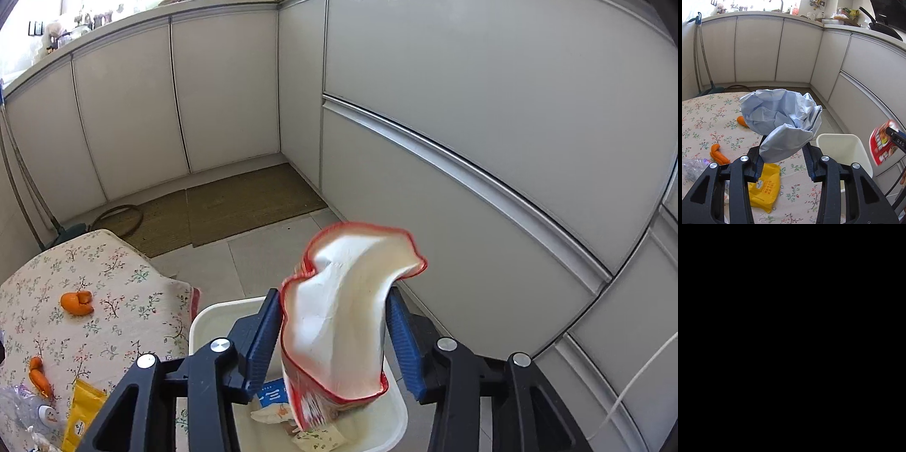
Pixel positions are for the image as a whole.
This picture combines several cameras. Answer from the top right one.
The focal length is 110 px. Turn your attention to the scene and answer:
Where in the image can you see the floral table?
(682, 124)

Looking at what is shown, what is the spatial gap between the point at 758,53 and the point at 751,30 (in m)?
0.240

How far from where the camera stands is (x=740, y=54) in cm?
75.2

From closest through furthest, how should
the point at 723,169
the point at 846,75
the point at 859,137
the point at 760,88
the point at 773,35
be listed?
the point at 723,169 < the point at 859,137 < the point at 846,75 < the point at 773,35 < the point at 760,88

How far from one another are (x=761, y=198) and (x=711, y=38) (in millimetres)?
1105

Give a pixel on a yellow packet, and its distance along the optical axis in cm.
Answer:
(765, 186), 20.2 cm

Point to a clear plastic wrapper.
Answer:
(691,167)

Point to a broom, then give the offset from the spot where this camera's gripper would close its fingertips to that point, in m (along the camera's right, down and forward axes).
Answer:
[708, 69], offset (-0.632, -0.365, 0.429)

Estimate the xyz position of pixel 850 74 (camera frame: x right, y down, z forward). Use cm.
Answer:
(40.0, -26.1, 64.4)

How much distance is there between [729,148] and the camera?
0.853 feet

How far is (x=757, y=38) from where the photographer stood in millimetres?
705

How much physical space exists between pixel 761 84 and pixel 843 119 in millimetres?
848

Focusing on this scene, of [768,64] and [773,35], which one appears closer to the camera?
[773,35]

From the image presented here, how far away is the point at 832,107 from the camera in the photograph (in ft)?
2.817

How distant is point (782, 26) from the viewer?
699mm

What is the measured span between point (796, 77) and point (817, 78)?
22.8 centimetres

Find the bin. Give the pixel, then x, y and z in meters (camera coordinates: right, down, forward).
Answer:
[846,148], at (0.248, 0.169, 0.438)

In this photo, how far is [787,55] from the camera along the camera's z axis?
905 mm

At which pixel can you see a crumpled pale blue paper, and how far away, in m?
(780,119), 0.095 m

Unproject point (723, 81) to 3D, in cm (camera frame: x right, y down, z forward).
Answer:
(-68.4, -30.7, 84.9)

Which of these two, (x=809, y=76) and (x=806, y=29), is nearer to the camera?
(x=806, y=29)

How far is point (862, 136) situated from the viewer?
57.4 cm

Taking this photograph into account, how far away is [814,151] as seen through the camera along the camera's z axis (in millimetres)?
91
